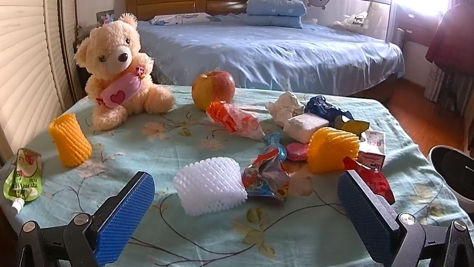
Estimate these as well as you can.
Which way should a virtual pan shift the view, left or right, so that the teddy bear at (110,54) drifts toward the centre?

left

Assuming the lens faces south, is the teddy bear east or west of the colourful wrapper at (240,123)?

east

